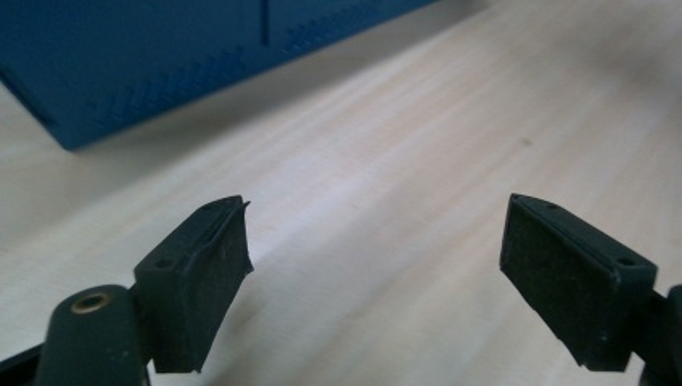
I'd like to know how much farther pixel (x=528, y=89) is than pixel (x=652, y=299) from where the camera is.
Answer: 13.5 centimeters
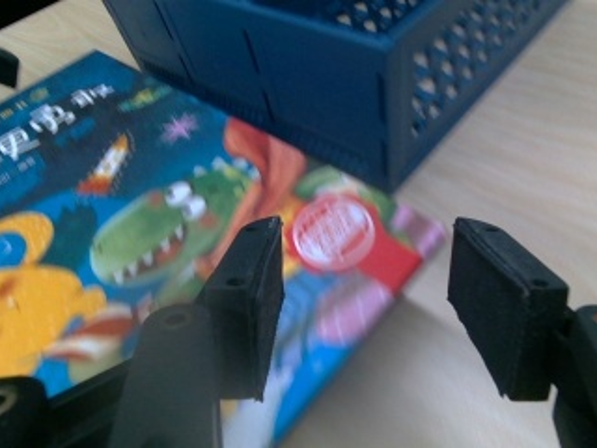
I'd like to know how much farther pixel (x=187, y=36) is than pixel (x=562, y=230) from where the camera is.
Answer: 6.2 centimeters
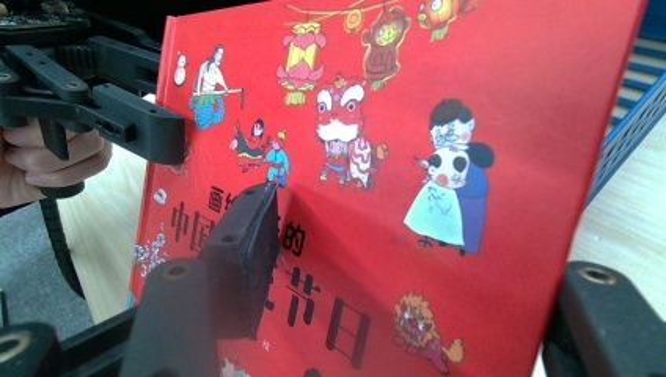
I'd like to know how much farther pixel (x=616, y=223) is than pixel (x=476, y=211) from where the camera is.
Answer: 14.4 centimeters
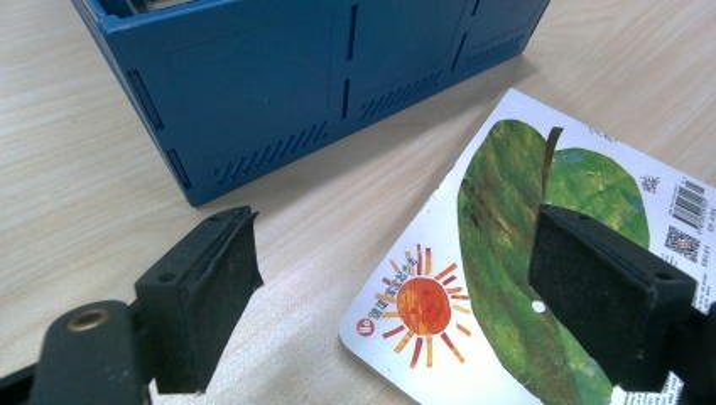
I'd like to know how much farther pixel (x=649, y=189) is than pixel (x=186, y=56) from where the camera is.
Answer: 7.5 centimeters
